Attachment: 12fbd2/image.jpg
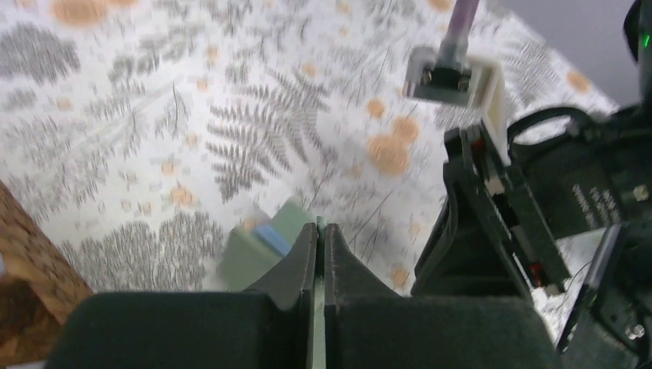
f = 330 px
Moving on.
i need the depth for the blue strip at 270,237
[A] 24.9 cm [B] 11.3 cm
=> A
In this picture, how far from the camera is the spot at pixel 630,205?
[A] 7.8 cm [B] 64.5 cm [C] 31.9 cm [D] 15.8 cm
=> D
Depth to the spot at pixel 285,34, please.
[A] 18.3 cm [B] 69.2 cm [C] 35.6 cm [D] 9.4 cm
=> C
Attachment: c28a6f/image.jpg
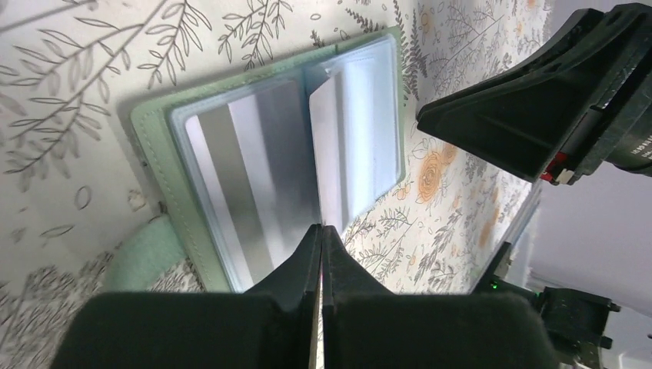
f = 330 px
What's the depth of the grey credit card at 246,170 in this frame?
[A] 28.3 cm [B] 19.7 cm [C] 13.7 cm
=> C
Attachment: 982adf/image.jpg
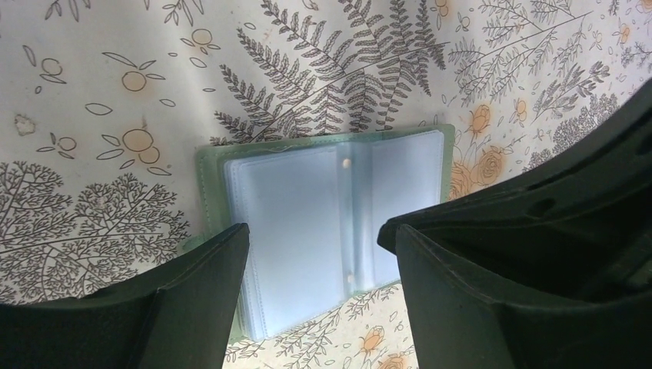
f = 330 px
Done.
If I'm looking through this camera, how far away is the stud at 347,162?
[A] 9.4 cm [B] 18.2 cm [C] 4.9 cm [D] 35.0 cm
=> B
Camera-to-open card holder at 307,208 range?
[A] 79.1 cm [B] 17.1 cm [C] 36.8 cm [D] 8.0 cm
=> B
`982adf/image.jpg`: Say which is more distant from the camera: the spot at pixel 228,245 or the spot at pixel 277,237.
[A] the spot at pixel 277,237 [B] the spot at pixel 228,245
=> A
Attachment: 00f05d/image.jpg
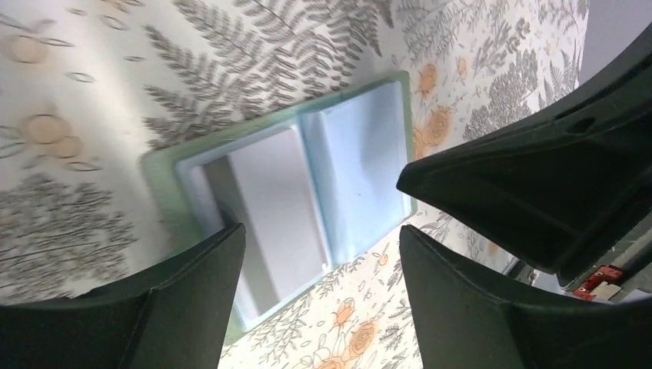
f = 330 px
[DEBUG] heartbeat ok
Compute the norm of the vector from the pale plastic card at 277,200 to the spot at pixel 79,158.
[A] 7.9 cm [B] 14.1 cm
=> A
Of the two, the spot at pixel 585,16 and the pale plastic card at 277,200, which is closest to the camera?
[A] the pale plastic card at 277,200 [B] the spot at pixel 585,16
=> A
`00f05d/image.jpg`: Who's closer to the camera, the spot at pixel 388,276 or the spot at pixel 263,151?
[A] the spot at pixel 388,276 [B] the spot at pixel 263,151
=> B
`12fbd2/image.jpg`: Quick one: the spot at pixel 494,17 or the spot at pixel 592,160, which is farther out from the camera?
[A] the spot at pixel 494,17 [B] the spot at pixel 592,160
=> A
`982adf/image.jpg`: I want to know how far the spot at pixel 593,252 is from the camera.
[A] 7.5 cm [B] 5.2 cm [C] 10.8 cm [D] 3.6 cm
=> C
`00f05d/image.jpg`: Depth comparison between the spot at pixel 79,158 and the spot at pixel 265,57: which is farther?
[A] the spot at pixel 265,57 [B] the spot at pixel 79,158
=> A
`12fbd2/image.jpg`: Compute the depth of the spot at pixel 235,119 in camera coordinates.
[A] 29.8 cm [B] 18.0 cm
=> A
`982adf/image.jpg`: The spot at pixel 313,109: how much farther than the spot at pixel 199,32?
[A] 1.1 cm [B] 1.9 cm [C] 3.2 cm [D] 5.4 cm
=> C
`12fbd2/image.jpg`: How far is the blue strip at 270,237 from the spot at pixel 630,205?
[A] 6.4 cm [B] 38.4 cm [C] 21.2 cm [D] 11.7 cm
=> C
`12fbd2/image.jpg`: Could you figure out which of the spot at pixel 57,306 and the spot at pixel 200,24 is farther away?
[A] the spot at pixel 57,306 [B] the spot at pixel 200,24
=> B
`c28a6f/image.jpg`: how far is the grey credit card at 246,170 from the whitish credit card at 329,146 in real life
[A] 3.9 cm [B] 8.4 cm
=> A
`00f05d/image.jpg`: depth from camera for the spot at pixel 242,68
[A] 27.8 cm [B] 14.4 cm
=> B
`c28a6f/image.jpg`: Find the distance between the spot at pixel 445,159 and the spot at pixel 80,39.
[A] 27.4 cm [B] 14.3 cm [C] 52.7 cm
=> A
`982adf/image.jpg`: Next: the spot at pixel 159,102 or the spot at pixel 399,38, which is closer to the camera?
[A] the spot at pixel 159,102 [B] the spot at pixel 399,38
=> A
